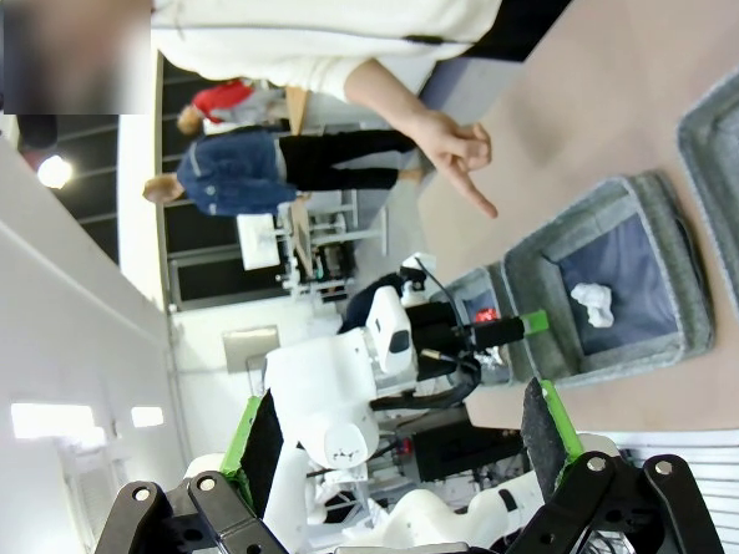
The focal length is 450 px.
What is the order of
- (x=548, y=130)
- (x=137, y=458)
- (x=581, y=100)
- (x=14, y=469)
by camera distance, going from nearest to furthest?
(x=581, y=100) < (x=548, y=130) < (x=14, y=469) < (x=137, y=458)

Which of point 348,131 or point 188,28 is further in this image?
point 348,131

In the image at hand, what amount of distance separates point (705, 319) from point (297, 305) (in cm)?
622.5

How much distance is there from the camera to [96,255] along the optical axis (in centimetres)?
371.3

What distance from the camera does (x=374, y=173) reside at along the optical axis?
2.988 meters

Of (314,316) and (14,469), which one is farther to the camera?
(314,316)

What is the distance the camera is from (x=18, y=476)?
1.614 meters

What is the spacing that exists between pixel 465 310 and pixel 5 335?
235.7 cm

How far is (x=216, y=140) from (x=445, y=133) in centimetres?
234.2

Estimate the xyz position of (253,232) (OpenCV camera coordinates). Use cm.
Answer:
(-155.4, -60.2, 601.0)

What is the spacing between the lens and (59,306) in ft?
8.866

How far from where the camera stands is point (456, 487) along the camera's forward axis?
2531 millimetres

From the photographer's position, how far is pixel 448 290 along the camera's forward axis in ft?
3.270

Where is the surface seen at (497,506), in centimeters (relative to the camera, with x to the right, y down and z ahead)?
(25.7, 46.0, 81.7)

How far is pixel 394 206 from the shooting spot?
3.949 meters

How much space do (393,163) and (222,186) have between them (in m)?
1.183

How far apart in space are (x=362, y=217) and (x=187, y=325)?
2951mm

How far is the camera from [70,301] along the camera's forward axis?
293.0cm

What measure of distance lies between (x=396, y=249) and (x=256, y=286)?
2973 mm

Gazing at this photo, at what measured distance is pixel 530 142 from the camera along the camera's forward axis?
705mm

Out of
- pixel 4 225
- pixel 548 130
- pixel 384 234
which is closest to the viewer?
pixel 548 130

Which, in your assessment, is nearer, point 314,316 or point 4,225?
point 4,225

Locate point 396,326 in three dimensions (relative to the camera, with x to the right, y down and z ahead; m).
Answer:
(0.028, 0.052, 0.474)
